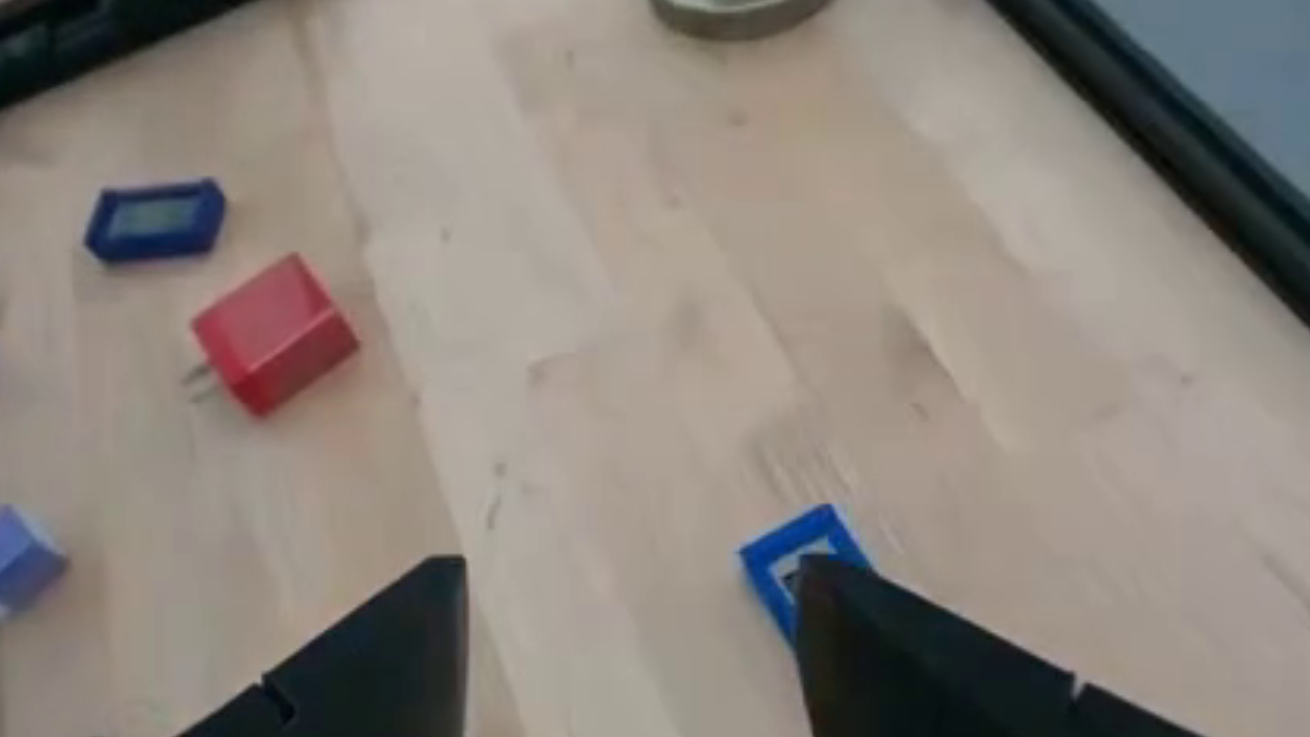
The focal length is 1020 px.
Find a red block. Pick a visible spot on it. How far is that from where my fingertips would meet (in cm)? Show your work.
Where the fingertips would meet: pixel (629, 592), depth ≈ 10.9 cm
Red block: pixel (278, 338), depth ≈ 41.6 cm
Ahead = object depth - fingertip depth = 41.6 - 10.9 = 30.7 cm
Right of the fingertips ≈ -11.4 cm
Down from the fingertips ≈ -5.1 cm
Straight-line distance = sqrt(ahead^2 + right^2 + down^2) = sqrt(30.7^2 + (-11.4)^2 + (-5.1)^2) = 33.1 cm
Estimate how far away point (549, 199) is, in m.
0.457
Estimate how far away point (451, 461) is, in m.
0.401
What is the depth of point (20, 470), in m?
0.448
